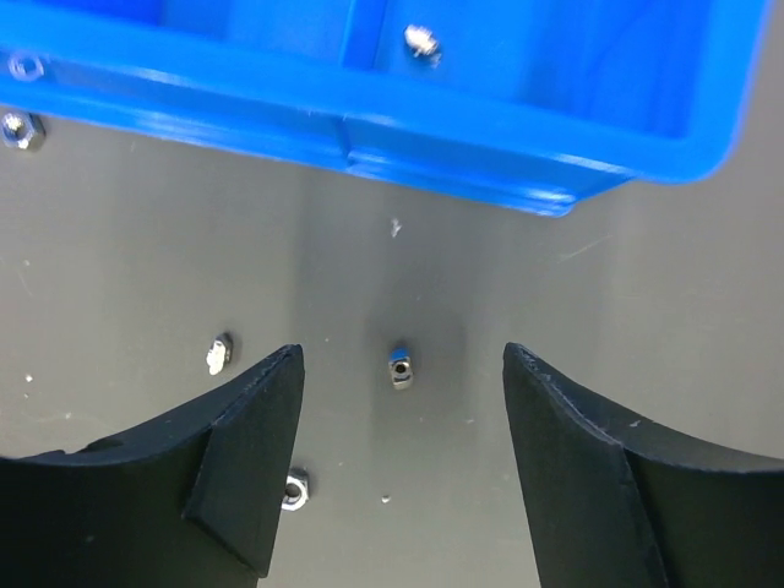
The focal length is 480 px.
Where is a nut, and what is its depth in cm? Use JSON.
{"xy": [22, 129], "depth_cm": 18.3}
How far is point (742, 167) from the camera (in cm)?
18.3
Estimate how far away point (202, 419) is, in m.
0.087
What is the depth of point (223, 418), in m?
0.088
